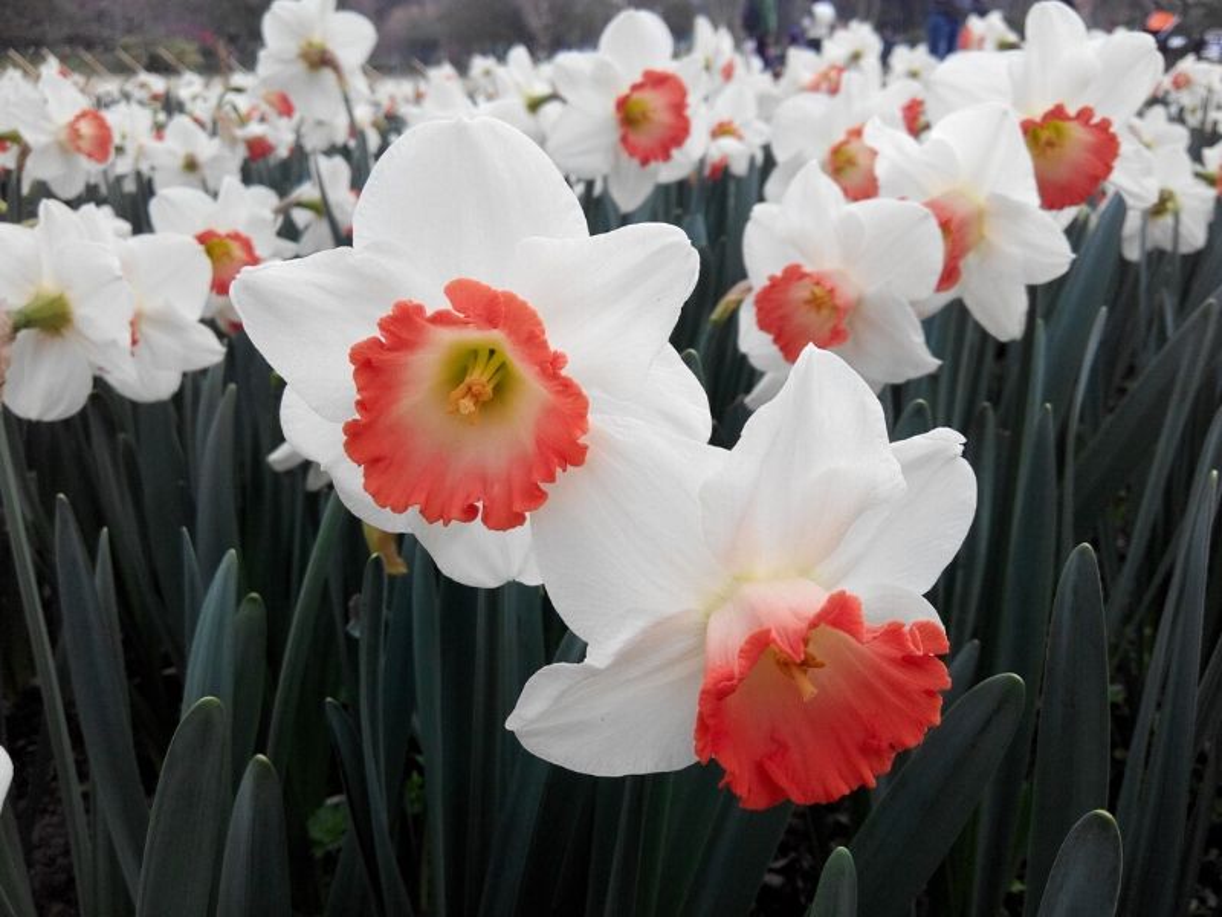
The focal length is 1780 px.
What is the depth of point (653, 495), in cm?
30.2
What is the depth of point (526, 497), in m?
0.302
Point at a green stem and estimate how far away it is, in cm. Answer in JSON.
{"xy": [301, 636], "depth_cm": 45.3}
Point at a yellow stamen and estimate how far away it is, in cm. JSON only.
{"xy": [477, 382], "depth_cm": 31.5}
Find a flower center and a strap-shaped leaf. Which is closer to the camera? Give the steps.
Flower center: at (811, 693), depth ≈ 29.9 cm
Strap-shaped leaf: at (101, 693), depth ≈ 42.7 cm
Comparison: 29.9 < 42.7
Answer: flower center
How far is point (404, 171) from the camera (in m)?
0.321
